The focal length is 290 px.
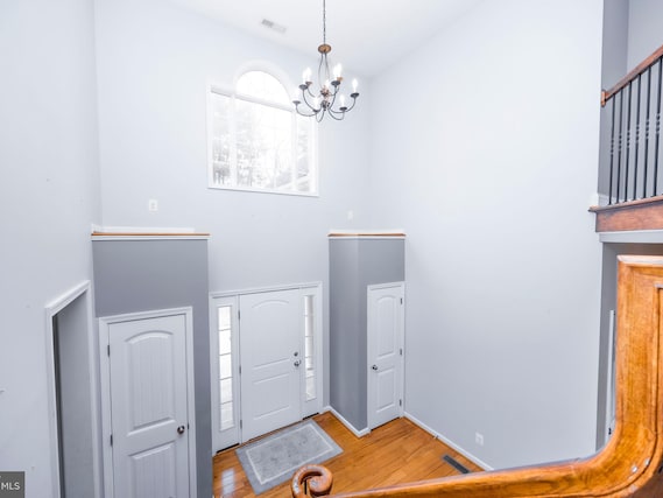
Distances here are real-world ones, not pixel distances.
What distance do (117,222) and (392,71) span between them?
4.35 m

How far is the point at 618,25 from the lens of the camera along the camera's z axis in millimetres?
2790

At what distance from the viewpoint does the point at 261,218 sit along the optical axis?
396 cm

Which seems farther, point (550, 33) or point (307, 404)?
point (307, 404)

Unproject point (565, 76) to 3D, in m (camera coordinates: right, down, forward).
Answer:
(2.15, -1.59, 2.83)

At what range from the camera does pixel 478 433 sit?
3.61 m

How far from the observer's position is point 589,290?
9.05 feet

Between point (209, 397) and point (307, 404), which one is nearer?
point (209, 397)

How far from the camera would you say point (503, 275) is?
11.0 ft

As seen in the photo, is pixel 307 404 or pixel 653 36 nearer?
pixel 653 36

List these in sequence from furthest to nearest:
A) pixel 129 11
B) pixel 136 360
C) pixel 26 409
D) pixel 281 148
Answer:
1. pixel 281 148
2. pixel 129 11
3. pixel 136 360
4. pixel 26 409

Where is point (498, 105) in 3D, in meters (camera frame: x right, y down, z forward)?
(1.82, -1.58, 3.34)

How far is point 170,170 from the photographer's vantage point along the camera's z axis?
3336mm

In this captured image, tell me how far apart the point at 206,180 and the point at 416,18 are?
10.8 feet

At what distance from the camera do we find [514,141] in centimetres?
321

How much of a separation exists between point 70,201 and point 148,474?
2.56 m

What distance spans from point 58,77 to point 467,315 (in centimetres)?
430

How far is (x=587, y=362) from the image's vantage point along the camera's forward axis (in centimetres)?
279

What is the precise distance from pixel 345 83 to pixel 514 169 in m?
2.86

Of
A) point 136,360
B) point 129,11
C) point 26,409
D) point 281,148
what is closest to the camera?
point 26,409

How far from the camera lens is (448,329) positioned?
393cm

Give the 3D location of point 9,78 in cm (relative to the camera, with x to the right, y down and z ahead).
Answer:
(-133, -70, 114)

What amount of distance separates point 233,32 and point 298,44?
89cm
